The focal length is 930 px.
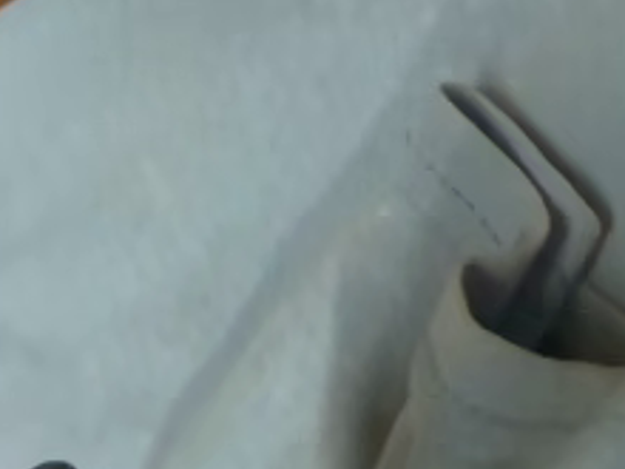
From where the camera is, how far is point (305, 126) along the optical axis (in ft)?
0.528

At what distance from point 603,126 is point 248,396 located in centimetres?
8.3

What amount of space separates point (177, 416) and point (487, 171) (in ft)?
0.269

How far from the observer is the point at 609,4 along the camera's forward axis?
0.436 ft

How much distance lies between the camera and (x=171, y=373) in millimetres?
187

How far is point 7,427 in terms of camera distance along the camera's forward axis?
8.31 inches

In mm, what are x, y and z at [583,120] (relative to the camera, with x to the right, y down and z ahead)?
(42, -18, 139)

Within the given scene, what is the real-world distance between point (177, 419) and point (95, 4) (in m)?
0.081

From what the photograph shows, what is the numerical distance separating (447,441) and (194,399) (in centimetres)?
5.3

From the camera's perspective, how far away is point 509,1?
0.457 ft

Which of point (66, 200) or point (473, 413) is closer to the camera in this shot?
point (473, 413)

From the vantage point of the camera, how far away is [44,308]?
0.198 m

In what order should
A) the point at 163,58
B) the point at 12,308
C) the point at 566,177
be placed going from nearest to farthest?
1. the point at 566,177
2. the point at 163,58
3. the point at 12,308

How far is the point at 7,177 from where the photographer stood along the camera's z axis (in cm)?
19.3

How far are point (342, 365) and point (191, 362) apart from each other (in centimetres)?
3.3

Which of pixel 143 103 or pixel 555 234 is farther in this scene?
pixel 143 103

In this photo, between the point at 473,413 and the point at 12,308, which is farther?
the point at 12,308

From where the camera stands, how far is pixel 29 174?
0.625ft

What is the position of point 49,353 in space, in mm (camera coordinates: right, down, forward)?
(-53, 24, 200)

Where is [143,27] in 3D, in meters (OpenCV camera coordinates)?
(-0.030, -0.038, 0.171)

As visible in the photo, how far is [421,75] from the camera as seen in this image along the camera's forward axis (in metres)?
0.149

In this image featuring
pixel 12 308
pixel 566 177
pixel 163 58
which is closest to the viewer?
pixel 566 177

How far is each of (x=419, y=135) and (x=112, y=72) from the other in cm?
6.1
